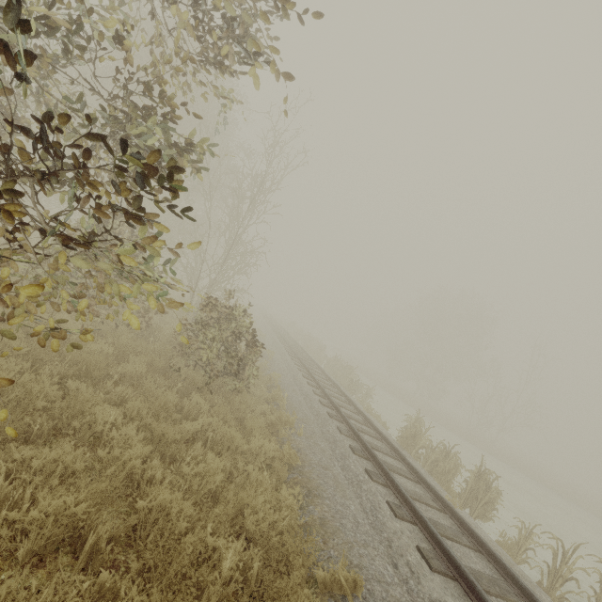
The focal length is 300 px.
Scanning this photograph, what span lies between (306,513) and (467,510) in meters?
9.21

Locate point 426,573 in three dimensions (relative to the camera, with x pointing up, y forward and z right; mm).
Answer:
(-3799, 4199, 1752)

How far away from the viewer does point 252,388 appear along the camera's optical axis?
9141 mm

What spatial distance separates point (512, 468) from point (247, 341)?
33.0 meters

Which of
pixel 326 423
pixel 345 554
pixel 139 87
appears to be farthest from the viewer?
pixel 139 87

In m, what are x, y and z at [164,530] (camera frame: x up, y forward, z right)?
(-2.39, 3.13, -1.42)

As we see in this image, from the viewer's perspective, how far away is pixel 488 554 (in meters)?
5.55

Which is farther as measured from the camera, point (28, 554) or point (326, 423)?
point (326, 423)

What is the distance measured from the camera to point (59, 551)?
2666 mm

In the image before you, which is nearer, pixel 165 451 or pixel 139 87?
pixel 165 451

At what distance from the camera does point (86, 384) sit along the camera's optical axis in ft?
15.6

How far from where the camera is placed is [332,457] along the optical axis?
6.77 m

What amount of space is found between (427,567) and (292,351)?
14.4 meters

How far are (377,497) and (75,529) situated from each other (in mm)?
4804

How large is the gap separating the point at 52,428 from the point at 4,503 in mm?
1463

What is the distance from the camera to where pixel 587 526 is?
20891 millimetres

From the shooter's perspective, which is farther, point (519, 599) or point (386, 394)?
point (386, 394)

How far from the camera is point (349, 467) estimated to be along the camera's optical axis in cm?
651

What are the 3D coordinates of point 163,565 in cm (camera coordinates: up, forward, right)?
(-246, 280, -128)

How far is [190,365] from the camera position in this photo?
841 cm

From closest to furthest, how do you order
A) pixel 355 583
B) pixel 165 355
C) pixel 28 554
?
pixel 28 554 → pixel 355 583 → pixel 165 355

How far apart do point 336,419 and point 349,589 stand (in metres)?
5.76

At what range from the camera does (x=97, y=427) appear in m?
4.03
